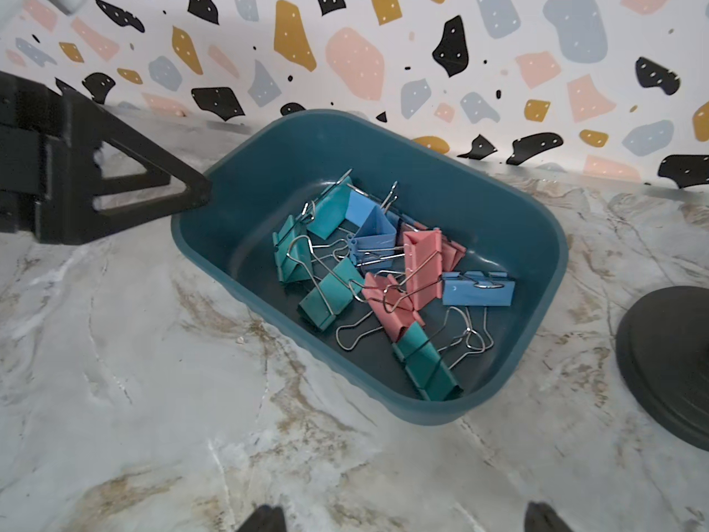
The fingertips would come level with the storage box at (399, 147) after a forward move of 24.3 cm.
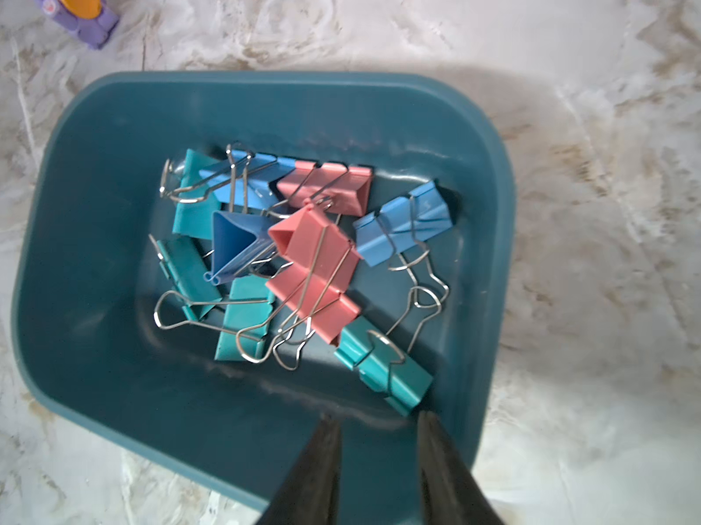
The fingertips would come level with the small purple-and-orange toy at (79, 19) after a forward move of 22.5 cm.
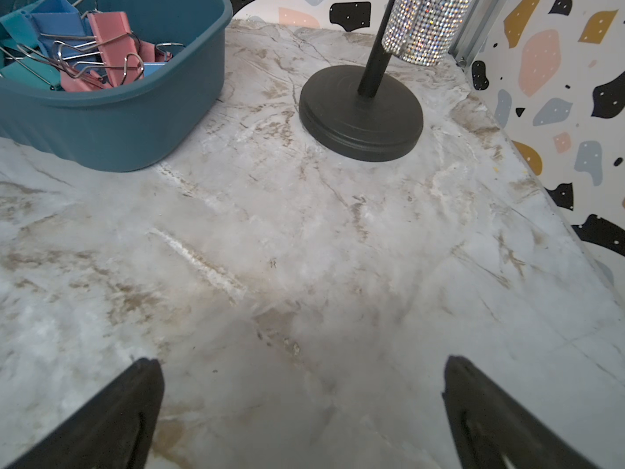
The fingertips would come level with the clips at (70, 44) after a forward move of 19.1 cm.
